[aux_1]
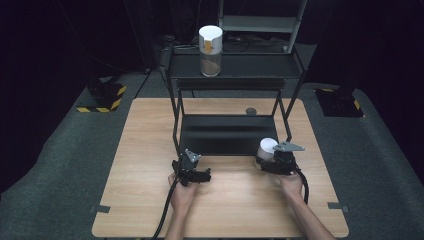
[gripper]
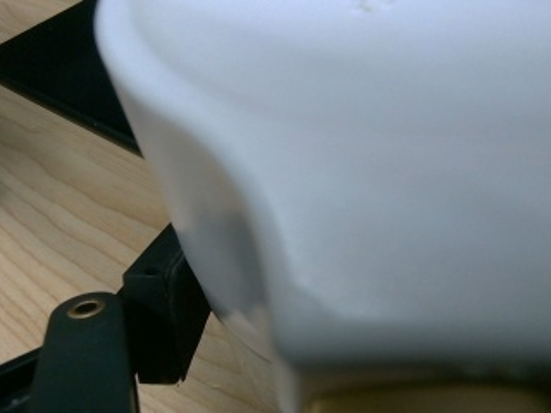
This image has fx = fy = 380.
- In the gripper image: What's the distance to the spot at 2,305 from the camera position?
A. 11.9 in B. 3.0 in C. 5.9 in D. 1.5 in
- C
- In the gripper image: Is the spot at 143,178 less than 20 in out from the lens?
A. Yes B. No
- A
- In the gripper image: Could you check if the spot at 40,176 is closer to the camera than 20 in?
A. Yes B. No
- A
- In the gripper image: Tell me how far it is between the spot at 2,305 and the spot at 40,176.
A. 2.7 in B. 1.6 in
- A
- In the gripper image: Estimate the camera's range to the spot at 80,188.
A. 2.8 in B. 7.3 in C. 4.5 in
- B
